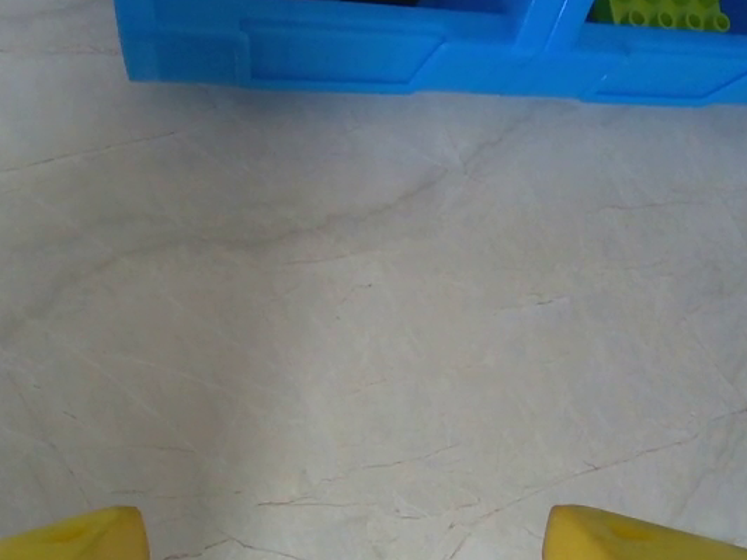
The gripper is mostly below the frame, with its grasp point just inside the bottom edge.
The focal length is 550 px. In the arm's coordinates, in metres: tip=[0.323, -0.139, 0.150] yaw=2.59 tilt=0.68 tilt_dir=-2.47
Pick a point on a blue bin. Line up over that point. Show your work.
Blue bin: at (521, 42)
Where the gripper would land: (253, 476)
Error right in the image ~ 0.089 m
Error up in the image ~ 0.159 m
Image right, in the arm's axes = (cos(yaw), sin(yaw)) = (cos(2.59), sin(2.59)) = (-0.852, 0.524)
Image up, in the arm's axes = (-sin(yaw), cos(yaw)) = (-0.524, -0.852)
Move = error right * image right + error up * image up = 0.089 * (-0.852, 0.524) + 0.159 * (-0.524, -0.852) = (-0.159, -0.089) m
Goal = tip + move = (0.323, -0.139) + (-0.159, -0.089) = (0.164, -0.228) m
Length of the move = sqrt((-0.159)**2 + (-0.089)**2) = 0.182 m
Lined up already (within 0.02 m)? 0.182 >= 0.02, so no
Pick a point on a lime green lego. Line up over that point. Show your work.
Lime green lego: at (655, 11)
Where the gripper would land: (253, 476)
Error right in the image ~ 0.174 m
Error up in the image ~ 0.206 m
Image right, in the arm's axes = (cos(yaw), sin(yaw)) = (cos(2.59), sin(2.59)) = (-0.852, 0.524)
Image up, in the arm's axes = (-sin(yaw), cos(yaw)) = (-0.524, -0.852)
Move = error right * image right + error up * image up = 0.174 * (-0.852, 0.524) + 0.206 * (-0.524, -0.852) = (-0.256, -0.084) m
Goal = tip + move = (0.323, -0.139) + (-0.256, -0.084) = (0.067, -0.223) m
Length of the move = sqrt((-0.256)**2 + (-0.084)**2) = 0.269 m
Lined up already (within 0.02 m)? 0.269 >= 0.02, so no
